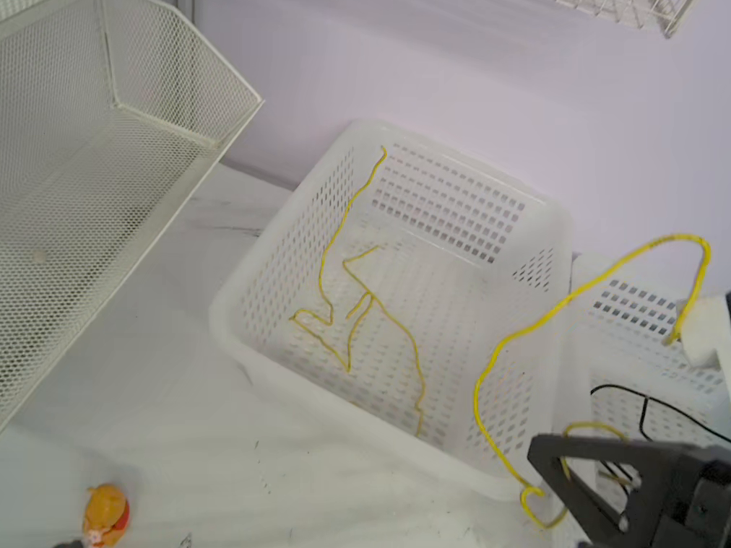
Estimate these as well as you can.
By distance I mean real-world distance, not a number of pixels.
Point (461, 541) and point (446, 305) are 23.1 centimeters apart.
Point (492, 58) lies at roughly 50.5 centimeters from the camera.
Ranking point (123, 176) and point (446, 305) by depth, the farther comes out as point (446, 305).
Looking at point (645, 222) and point (305, 339), the one further back is point (645, 222).
The image puts point (461, 541) at a depth of 39.8 centimeters.
The range from the camera to point (110, 188) is 36.1 centimeters.
The distance of point (305, 339) from point (492, 58) is about 32.1 centimeters.
